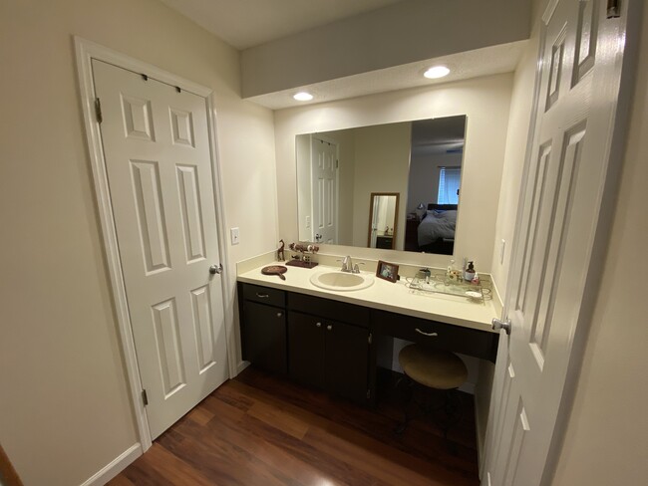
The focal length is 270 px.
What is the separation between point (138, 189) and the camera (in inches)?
55.8

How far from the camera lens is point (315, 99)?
80.3 inches

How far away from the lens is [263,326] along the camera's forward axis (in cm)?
207

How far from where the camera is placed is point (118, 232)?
4.43 ft

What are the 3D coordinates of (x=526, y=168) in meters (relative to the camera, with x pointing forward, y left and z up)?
(1.06, -0.80, 0.29)

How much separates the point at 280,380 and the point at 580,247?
6.94 feet

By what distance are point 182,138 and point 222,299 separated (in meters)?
1.12

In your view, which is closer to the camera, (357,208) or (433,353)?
(433,353)

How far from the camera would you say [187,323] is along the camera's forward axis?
1.75 metres

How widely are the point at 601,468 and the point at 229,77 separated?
2384mm

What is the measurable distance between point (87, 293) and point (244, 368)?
1380 millimetres

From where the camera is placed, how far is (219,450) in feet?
5.20

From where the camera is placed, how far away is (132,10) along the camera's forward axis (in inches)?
52.6

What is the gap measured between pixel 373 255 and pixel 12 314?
6.44 feet

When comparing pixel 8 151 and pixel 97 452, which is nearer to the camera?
pixel 8 151

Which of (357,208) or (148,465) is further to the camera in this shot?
(357,208)

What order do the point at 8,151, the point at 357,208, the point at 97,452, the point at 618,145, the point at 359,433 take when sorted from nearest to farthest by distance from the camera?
1. the point at 618,145
2. the point at 8,151
3. the point at 97,452
4. the point at 359,433
5. the point at 357,208

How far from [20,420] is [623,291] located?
196 centimetres

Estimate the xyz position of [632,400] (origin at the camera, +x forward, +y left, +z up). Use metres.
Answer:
(0.40, -0.46, -0.24)

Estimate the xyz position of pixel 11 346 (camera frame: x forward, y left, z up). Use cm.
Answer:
(106, 123, -41)

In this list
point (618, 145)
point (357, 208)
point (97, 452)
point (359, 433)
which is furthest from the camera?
point (357, 208)

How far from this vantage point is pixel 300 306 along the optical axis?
1870 mm

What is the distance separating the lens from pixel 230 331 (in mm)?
2104
